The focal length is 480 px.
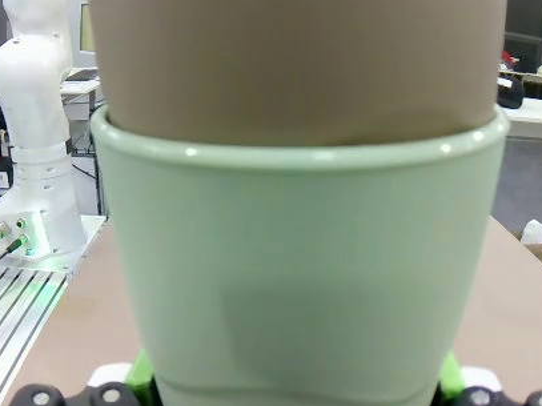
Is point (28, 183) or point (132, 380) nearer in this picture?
point (132, 380)

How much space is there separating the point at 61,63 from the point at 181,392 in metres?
0.756

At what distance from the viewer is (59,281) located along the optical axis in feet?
2.476

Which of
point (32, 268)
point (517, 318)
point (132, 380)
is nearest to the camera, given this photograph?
point (132, 380)

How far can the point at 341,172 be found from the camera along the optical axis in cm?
6.0

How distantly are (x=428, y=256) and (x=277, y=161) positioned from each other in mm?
28

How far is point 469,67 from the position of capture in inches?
2.44

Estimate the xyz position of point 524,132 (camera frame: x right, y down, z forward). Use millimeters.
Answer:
(1018, -270, 1714)

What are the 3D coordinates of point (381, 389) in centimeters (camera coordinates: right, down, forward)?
(2.0, 3.4, 8.0)

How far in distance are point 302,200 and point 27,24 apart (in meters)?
0.780

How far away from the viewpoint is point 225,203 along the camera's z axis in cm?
6.4

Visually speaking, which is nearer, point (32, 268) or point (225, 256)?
point (225, 256)

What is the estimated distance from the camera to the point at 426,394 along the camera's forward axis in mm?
91

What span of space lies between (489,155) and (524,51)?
23.401 feet

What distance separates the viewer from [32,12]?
0.658 m

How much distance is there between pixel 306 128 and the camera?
61 millimetres

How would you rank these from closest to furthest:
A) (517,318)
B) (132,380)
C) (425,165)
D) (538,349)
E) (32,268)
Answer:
(425,165) < (132,380) < (538,349) < (517,318) < (32,268)

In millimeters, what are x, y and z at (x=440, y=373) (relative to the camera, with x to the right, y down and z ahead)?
(35, 36, 91)

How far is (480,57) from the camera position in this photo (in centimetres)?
6.3

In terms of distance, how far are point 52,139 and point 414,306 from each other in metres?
0.797

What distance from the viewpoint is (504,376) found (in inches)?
15.02

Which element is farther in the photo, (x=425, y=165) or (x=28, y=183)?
(x=28, y=183)
